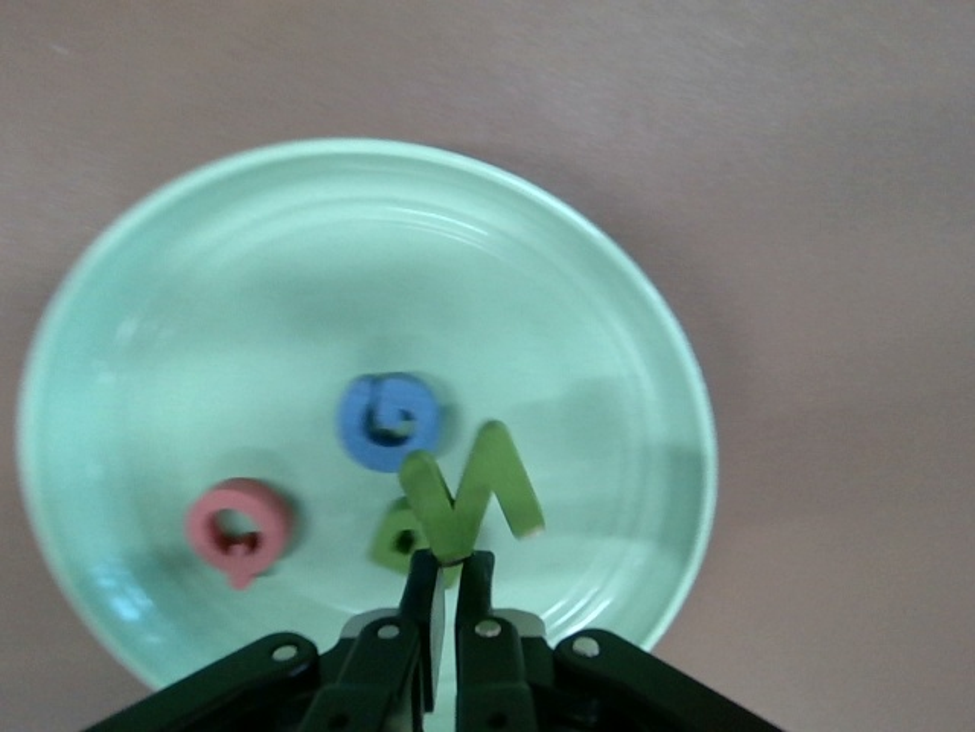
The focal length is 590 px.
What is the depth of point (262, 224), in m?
0.165
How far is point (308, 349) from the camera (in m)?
0.180
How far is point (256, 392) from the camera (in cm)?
18.4
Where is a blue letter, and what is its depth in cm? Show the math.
Pixel: (389, 420)
Opposite edges: (338, 422), (442, 422)
Size in the image = 442 - 338 = 104 px
True size ≈ 3.2 cm
Distance = focal length × true size / size in the image = 590 × 3.2 / 104 = 18.2 cm
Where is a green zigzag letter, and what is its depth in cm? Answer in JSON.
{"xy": [473, 496], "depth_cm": 15.9}
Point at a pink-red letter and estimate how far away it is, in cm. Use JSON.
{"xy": [239, 526], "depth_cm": 19.7}
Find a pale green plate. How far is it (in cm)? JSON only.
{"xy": [366, 151], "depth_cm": 14.3}
